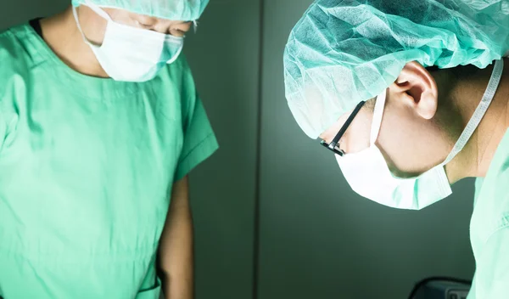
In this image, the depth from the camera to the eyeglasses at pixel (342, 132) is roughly 34.6 inches.
